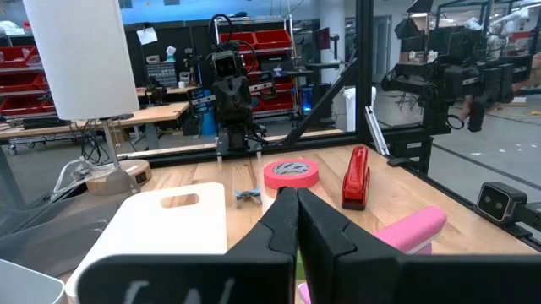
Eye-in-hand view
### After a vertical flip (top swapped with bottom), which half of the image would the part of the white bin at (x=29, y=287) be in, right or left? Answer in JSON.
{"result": "left"}

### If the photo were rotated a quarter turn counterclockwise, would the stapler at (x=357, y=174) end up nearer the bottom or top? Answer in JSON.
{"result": "top"}

